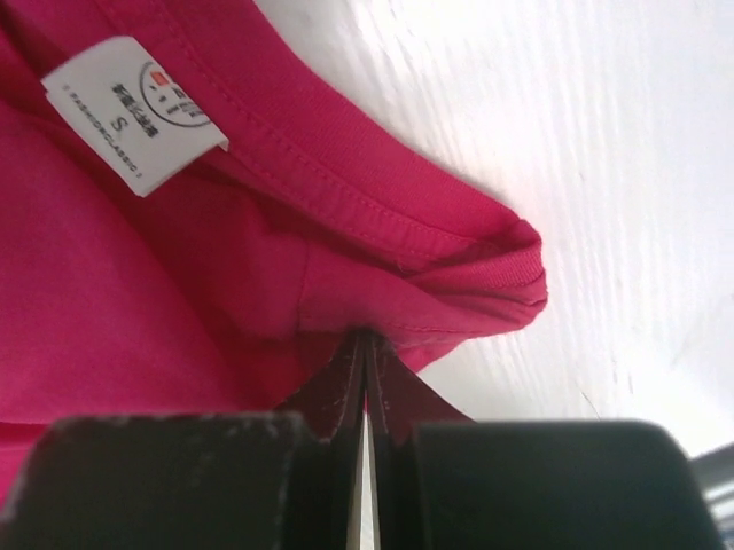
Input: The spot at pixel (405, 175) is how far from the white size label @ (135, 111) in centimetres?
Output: 6.9cm.
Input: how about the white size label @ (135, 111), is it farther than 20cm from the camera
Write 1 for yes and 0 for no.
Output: 0
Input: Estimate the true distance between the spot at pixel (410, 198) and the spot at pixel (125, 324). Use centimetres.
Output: 8.7cm.
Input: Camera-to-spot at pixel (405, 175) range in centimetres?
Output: 12.5cm.
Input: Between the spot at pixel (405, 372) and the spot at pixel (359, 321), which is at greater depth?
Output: The spot at pixel (359, 321).
